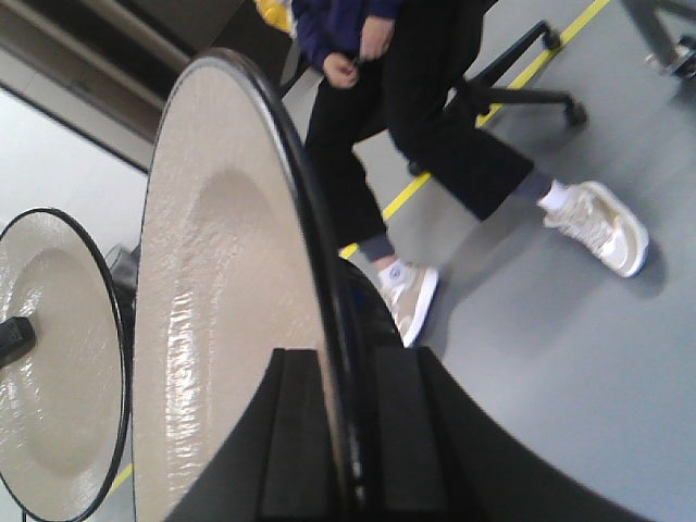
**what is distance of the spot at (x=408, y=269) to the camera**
around 154.0 cm

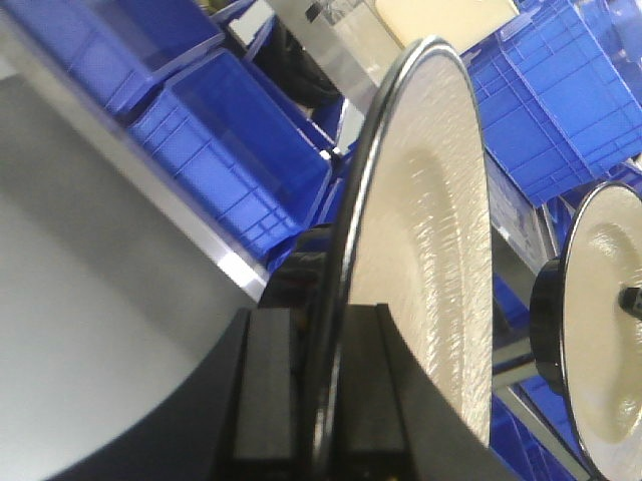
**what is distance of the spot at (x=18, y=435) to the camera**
around 93.4 cm

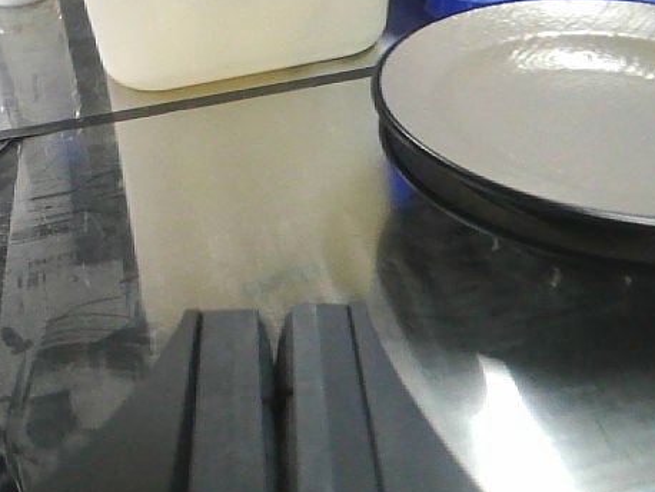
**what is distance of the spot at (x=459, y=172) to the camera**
around 28.7 cm

